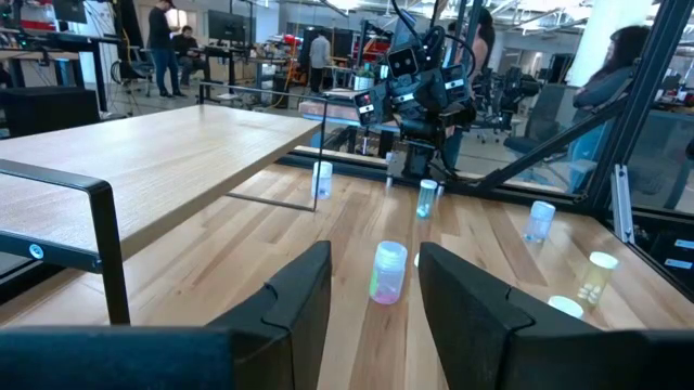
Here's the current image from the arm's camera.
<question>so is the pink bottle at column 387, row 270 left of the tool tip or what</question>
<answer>no</answer>
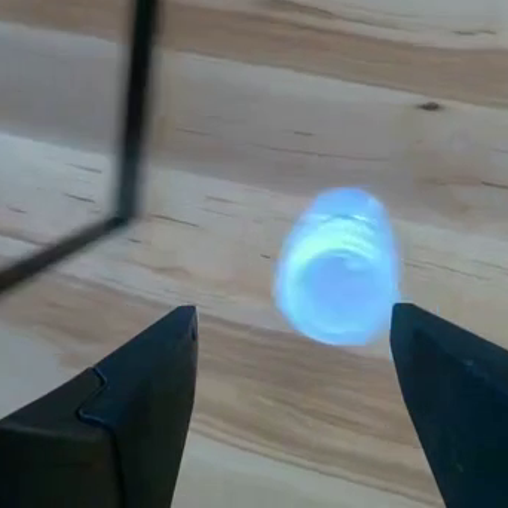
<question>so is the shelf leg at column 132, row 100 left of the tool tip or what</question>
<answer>yes</answer>
